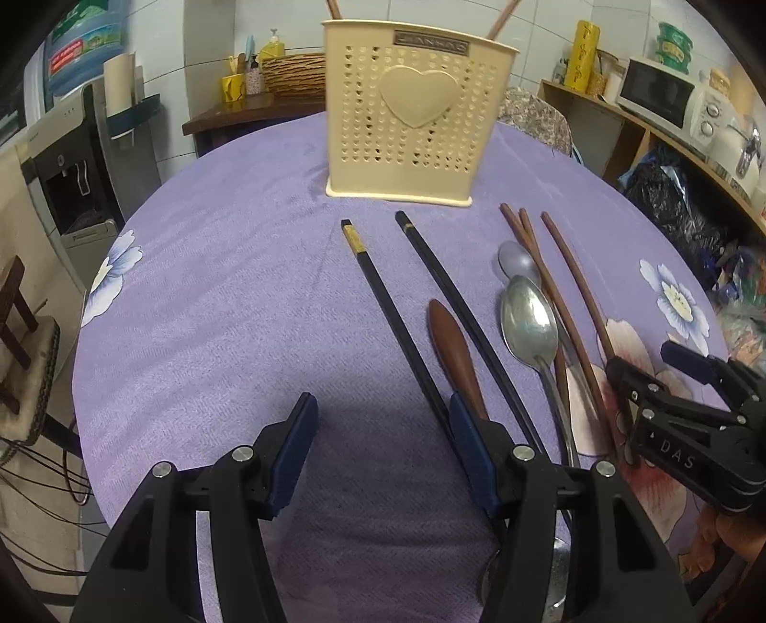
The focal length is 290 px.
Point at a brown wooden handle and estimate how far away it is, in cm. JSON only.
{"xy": [453, 350], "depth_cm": 14.1}
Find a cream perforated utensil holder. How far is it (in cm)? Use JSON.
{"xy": [407, 115], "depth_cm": 17.6}
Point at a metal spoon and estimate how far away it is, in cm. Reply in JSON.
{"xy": [529, 326], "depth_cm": 14.5}
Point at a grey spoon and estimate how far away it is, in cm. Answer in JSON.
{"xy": [517, 261], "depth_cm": 18.3}
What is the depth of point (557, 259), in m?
0.213
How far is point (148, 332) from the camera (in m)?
0.135
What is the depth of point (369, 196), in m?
0.233
